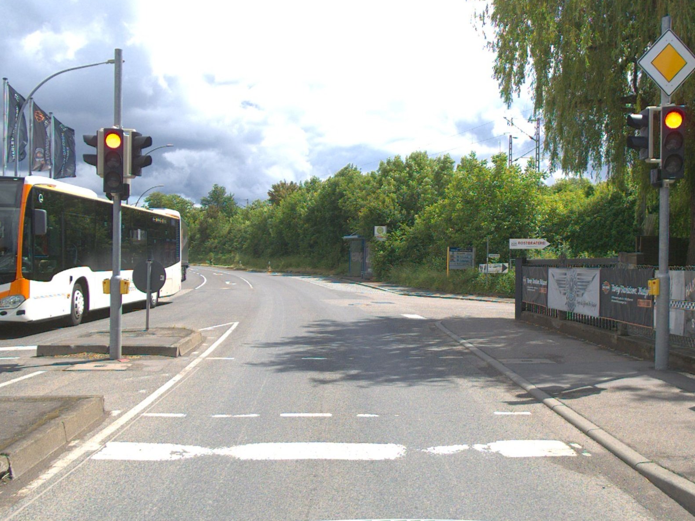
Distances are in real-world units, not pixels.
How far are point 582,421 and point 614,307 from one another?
5.37 meters

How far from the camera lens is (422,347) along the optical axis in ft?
39.1

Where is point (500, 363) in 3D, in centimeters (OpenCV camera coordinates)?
(214, 137, 991)

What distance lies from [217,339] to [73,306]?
4.24 m

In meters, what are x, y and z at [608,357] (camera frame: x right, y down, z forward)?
(3.78, 1.34, 10.20)

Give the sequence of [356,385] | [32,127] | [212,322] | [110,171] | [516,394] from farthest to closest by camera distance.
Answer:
[32,127], [212,322], [110,171], [356,385], [516,394]

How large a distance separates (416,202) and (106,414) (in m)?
41.2

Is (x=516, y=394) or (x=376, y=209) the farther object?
(x=376, y=209)

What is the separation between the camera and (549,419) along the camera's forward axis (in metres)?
6.78

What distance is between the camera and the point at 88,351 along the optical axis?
1054 centimetres

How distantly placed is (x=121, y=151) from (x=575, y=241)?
30098mm

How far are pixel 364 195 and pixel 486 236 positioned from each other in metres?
16.1

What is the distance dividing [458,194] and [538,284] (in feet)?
68.2

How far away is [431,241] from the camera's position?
143ft

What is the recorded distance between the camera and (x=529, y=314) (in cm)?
1634

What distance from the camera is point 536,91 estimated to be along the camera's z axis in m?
15.3

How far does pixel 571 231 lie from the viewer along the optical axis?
119ft

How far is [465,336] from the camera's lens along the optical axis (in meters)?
13.3

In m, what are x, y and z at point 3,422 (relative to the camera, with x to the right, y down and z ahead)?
(-2.77, 1.24, 5.85)

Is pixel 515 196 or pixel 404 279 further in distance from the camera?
pixel 404 279

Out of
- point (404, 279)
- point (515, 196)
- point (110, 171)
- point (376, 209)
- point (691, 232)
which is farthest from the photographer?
point (376, 209)

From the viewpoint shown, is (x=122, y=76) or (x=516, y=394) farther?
(x=122, y=76)

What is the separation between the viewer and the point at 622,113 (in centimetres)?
1904
